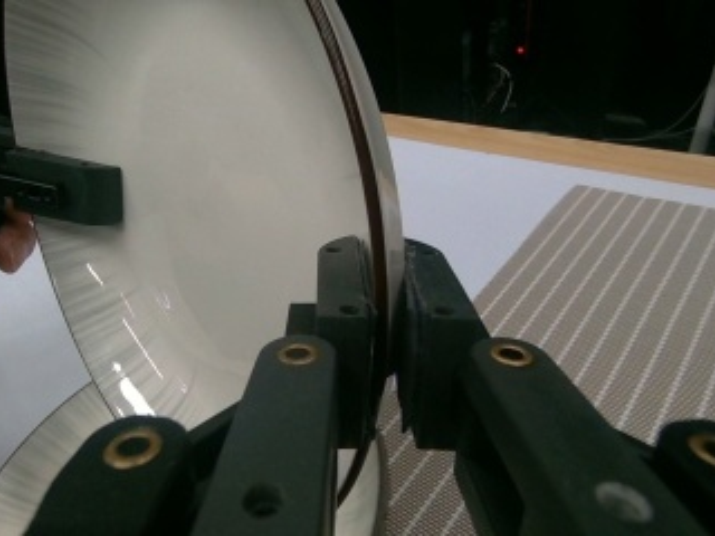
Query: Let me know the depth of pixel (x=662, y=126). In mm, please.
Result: About 1536 mm.
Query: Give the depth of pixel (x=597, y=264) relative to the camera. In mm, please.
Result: Roughly 318 mm.
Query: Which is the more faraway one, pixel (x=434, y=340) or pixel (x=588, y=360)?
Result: Looks like pixel (x=588, y=360).
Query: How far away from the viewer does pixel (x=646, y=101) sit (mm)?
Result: Its depth is about 1525 mm.
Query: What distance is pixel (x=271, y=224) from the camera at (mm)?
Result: Its depth is about 147 mm.
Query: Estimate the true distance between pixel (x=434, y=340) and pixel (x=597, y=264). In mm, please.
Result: About 281 mm, straight-line.
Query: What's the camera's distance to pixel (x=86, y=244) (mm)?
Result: 188 mm or so.
